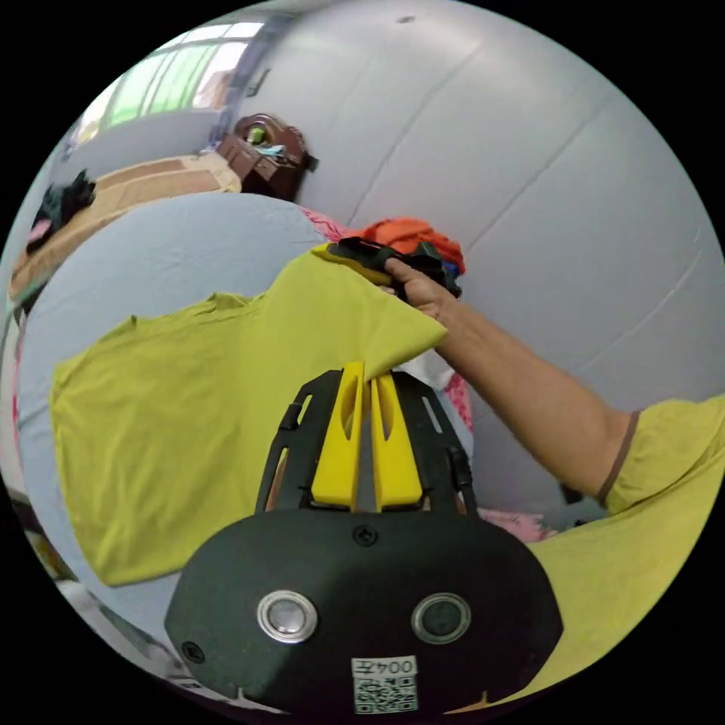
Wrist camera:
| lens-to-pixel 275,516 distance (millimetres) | 49 |
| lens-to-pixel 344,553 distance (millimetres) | 42 |
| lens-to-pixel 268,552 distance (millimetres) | 40 |
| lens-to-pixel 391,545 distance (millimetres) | 44 |
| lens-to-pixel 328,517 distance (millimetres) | 50 |
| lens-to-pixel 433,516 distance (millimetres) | 50 |
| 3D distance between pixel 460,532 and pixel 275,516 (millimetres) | 52 |
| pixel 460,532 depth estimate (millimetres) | 46 |
